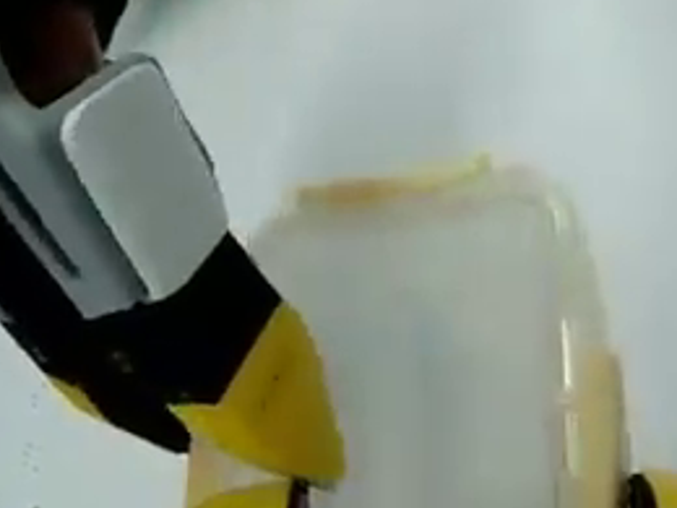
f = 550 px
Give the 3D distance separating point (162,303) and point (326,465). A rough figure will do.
5 cm
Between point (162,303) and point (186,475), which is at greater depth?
point (186,475)
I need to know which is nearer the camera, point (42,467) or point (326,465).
point (326,465)
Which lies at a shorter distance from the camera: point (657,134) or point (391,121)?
point (657,134)
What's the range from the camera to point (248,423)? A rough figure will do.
10 cm
